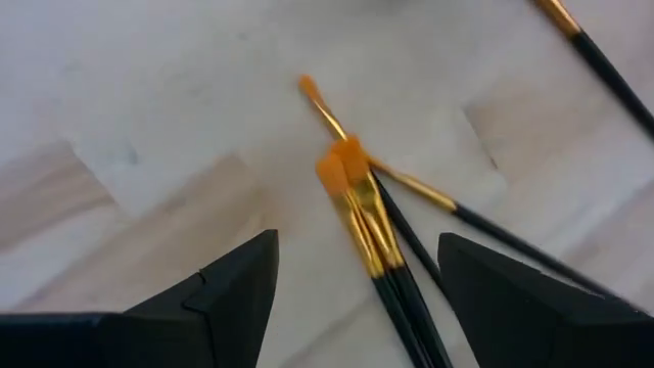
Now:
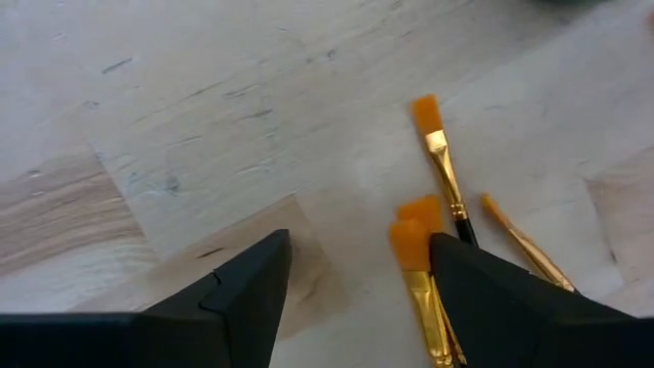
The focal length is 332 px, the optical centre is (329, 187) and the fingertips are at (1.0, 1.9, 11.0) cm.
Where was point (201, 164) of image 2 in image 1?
[154, 136]
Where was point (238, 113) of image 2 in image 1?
[178, 91]
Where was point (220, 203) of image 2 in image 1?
[174, 165]
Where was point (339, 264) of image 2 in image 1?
[280, 199]
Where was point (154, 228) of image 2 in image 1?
[123, 194]
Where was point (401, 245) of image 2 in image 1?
[325, 176]
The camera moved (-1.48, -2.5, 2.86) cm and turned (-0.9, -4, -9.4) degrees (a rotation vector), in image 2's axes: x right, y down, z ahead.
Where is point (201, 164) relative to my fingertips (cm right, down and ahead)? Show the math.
Match in image 1: (154, 136)
Lens distortion: small
Corrected for the turn = (154, 136) rotated by (0.9, 4, 9.4) degrees = (193, 107)
Parallax in y = 107 - 164 = -57 px
Pixels from centre = 107 - 187 = -80 px
Depth = (focal length · move down - pixels from centre · move ahead) / parallax = (332 · (-2.5) - (-80) · 2.86) / (-57) = (-830 - (-228.8)) / (-57) = -601.2 / (-57) = 10.5 cm
Right of the camera = (x - centre x) · depth / focal length = (201 - 329) · 10.5 / 332 = -4.0 cm
Down from the camera = (y - centre y) · depth / focal length = (164 - 187) · 10.5 / 332 = -0.7 cm
From the fingertips = (right, down, depth) - fingertips = (-4.0, -0.7, 10.5) - (1.0, 1.9, 11.0) = (-5.0, -2.6, -0.5) cm
Between the fingers? no
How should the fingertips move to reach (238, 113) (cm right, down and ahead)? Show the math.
Match in image 1: (178, 91)
Lens distortion: small
Corrected for the turn = (178, 91) rotated by (0.9, 4, 9.4) degrees = (222, 67)
Parallax in y = 67 - 113 = -46 px
Pixels from centre = 67 - 187 = -120 px
Depth = (focal length · move down - pixels from centre · move ahead) / parallax = (332 · (-2.5) - (-120) · 2.86) / (-46) = (-830 - (-343.2)) / (-46) = -486.8 / (-46) = 10.6 cm
Right of the camera = (x - centre x) · depth / focal length = (238 - 329) · 10.6 / 332 = -2.9 cm
Down from the camera = (y - centre y) · depth / focal length = (113 - 187) · 10.6 / 332 = -2.4 cm
From the fingertips = (right, down, depth) - fingertips = (-2.9, -2.4, 10.6) - (1.0, 1.9, 11.0) = (-3.9, -4.3, -0.4) cm
Between the fingers? no
